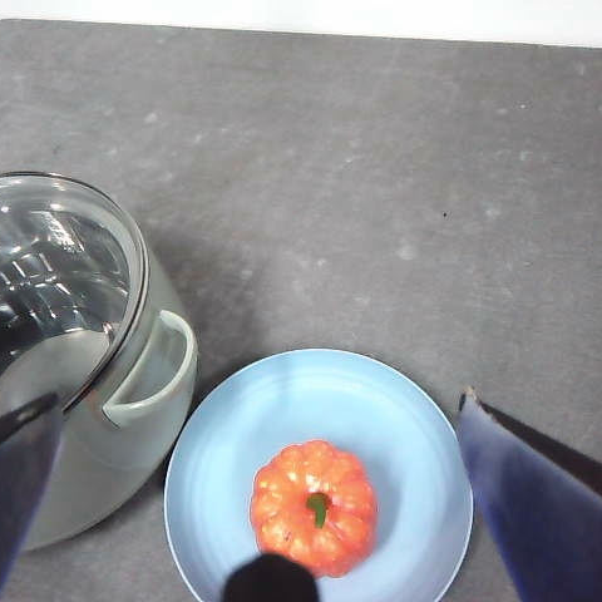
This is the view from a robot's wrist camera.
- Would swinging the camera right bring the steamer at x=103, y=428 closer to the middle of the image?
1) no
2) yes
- 1) no
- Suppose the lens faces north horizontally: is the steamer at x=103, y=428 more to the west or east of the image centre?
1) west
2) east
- 1) west
